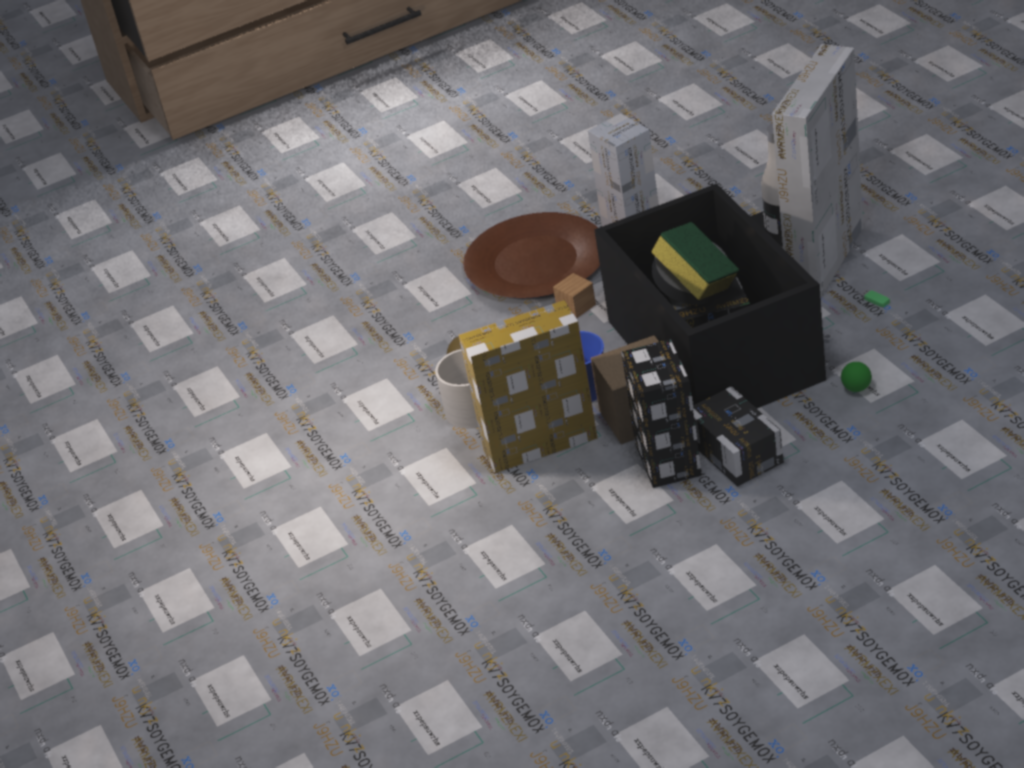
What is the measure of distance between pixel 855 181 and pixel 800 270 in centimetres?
32.6

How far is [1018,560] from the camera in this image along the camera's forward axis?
2476mm

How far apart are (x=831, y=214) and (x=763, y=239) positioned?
17.5 centimetres

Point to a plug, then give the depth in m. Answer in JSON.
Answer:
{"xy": [875, 298], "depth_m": 2.912}

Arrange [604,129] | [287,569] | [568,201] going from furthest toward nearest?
1. [568,201]
2. [604,129]
3. [287,569]

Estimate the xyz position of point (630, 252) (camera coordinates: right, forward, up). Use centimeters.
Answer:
(17.4, 291.1, 19.3)

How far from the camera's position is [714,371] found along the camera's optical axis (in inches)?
106.48

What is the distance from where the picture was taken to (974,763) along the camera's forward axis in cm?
224.5

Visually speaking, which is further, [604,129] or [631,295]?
[604,129]

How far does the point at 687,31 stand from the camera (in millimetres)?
3616

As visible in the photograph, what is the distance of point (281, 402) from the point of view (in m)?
2.952

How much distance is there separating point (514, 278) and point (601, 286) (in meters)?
0.142

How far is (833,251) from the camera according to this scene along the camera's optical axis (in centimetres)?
295.9

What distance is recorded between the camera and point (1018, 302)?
2.869 m

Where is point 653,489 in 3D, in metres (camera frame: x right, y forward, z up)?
(0.191, 2.680, -0.142)

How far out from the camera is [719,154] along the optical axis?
3.287 metres

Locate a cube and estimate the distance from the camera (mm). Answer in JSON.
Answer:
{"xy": [576, 294], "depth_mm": 2977}

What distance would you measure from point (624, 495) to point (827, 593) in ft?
1.088

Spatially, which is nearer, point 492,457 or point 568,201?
point 492,457
